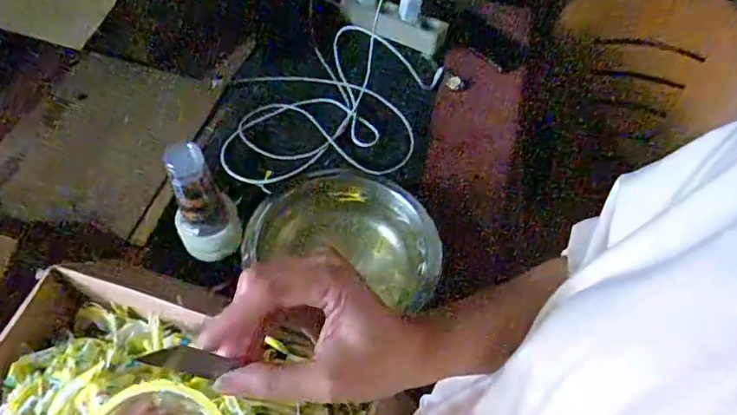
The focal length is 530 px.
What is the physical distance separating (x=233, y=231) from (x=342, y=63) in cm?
38.8

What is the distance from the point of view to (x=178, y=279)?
2.113ft

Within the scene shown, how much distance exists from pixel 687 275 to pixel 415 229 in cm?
43.5

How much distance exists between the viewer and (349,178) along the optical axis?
2.283 feet

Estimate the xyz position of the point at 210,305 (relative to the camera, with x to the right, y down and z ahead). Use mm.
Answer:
(-192, 118, 643)

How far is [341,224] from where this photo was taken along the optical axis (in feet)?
2.247

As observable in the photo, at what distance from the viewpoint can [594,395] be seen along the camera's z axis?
237 mm

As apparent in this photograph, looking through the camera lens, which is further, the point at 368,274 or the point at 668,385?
the point at 368,274

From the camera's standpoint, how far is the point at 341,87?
0.849 metres

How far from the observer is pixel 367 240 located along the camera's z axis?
0.683m

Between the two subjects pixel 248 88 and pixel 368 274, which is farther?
pixel 248 88

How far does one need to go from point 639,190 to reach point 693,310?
119 mm

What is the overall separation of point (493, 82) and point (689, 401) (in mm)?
769

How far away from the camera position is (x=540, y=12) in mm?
911

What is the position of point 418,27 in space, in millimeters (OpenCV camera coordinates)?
(89, -322, 947)

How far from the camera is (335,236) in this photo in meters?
0.677

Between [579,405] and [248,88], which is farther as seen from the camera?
[248,88]

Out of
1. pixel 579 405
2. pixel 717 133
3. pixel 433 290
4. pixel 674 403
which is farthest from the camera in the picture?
pixel 433 290

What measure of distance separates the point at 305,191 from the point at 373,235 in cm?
10.4

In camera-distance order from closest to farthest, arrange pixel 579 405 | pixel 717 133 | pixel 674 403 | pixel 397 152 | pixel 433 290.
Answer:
pixel 674 403 → pixel 579 405 → pixel 717 133 → pixel 433 290 → pixel 397 152

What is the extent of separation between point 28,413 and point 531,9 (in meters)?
0.890

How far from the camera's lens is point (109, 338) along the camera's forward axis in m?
0.508

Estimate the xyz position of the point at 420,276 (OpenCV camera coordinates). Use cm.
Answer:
(6.3, 8.4, 64.4)
